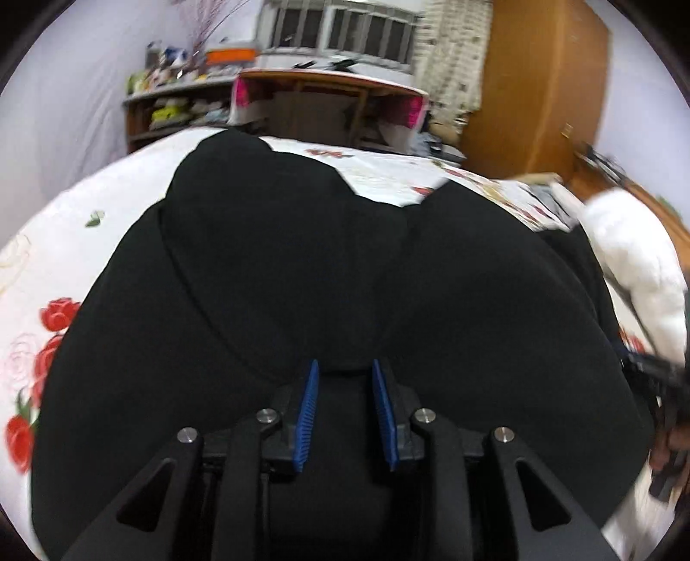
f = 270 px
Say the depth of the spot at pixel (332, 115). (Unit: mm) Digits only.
1399
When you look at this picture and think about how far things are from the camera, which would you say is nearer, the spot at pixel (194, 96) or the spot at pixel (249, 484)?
spot at pixel (249, 484)
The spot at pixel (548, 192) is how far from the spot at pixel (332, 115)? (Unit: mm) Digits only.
1328
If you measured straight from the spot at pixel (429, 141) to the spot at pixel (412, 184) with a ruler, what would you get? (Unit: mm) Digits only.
948
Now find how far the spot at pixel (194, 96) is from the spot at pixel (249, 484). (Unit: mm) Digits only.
1700
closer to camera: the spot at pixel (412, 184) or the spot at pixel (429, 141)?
spot at pixel (412, 184)
